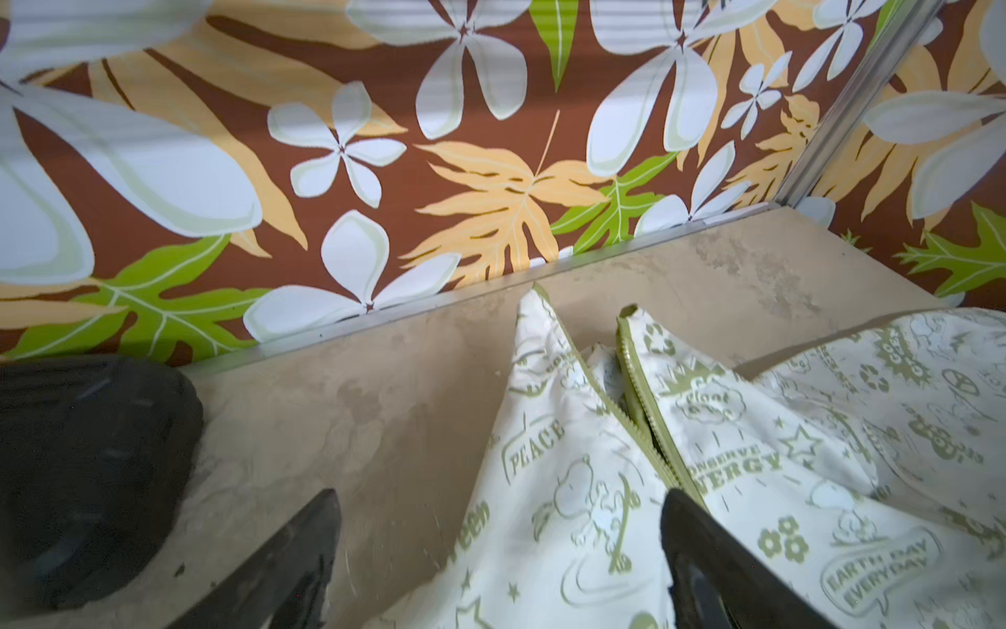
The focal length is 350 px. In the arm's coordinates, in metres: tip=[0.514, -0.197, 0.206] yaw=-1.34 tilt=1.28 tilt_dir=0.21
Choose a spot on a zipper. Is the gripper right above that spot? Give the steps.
Zipper: pixel (662, 440)
Spot straight below the gripper: (485, 599)
Offset right in the picture ≈ 0.119 m
Offset up in the picture ≈ 0.083 m
Picture right, in the arm's axes = (cos(yaw), sin(yaw)) = (cos(-1.34), sin(-1.34)) = (0.229, -0.973)
Picture up, in the arm's axes = (-sin(yaw), cos(yaw)) = (0.973, 0.229)
Move = offset right × picture right + offset up × picture up = 0.119 × (0.229, -0.973) + 0.083 × (0.973, 0.229) = (0.108, -0.097) m
New position = tip + move = (0.514, -0.197) + (0.108, -0.097) = (0.622, -0.294) m
Distance to move = √(0.108² + (-0.097)²) = 0.145 m
Lined up (within 0.02 m)? 0.145 ≥ 0.02, so no
